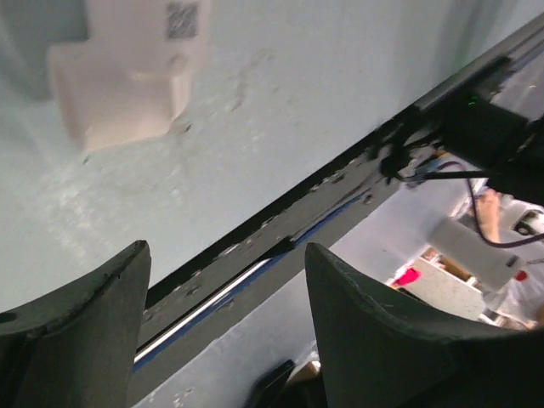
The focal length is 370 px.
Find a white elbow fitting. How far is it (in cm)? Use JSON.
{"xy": [121, 74], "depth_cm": 13.8}
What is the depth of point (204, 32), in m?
0.15
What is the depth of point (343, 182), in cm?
32.8
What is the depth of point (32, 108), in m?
0.12
